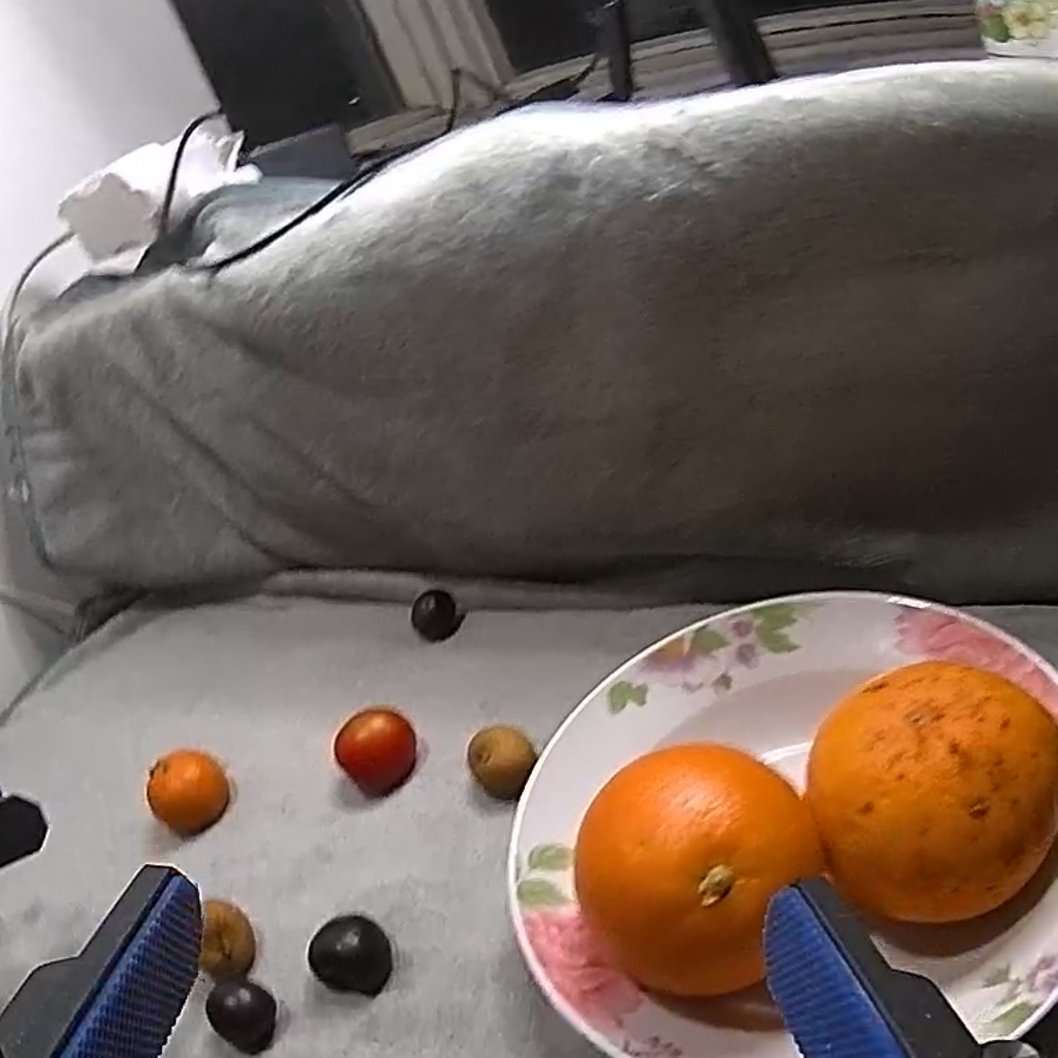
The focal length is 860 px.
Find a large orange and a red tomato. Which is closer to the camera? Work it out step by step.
Large orange: pixel (690, 842), depth ≈ 18.1 cm
Red tomato: pixel (374, 748), depth ≈ 32.9 cm
Depths: 18.1 < 32.9
Closer: large orange
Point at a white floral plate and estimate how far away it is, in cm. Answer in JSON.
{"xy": [751, 679], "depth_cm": 28.5}
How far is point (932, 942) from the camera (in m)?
0.199
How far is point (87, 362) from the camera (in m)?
0.439
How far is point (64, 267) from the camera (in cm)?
50.0
